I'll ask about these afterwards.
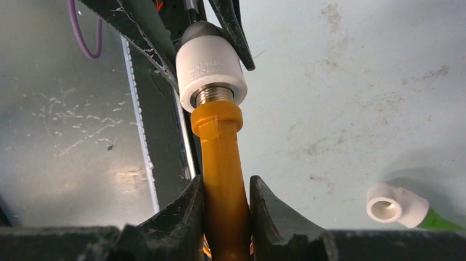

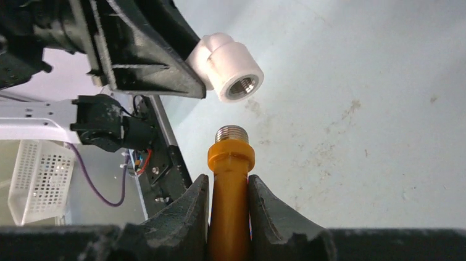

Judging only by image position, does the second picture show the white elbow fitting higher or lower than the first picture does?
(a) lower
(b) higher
b
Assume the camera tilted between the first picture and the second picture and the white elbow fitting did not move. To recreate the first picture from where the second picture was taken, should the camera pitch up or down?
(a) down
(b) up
b
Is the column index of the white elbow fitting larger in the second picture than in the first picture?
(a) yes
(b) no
b
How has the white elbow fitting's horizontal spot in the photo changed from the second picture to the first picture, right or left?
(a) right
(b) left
a
